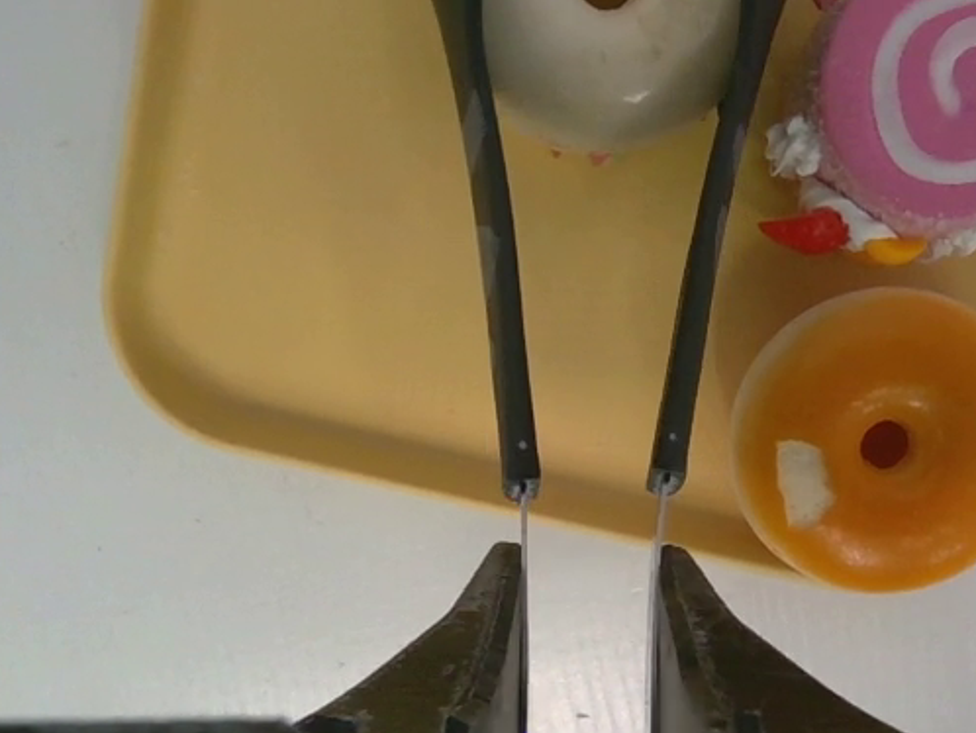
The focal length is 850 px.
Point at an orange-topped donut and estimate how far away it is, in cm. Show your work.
Location: (888, 430)
Edges: (889, 289), (889, 590)
Span in pixels = 590 - 289 = 301 px
Real span: about 6.7 cm
Depth = focal length * real span / span in pixels = 850 * 6.7 / 301 = 18.9 cm
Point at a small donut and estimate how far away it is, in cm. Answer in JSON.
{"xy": [606, 61], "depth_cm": 15.4}
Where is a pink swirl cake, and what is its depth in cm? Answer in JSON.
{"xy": [953, 93], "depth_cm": 17.0}
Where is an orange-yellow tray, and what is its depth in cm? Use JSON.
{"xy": [294, 283], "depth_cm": 20.4}
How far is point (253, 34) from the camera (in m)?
0.19
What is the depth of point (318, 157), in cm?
19.9
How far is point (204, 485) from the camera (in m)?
0.21
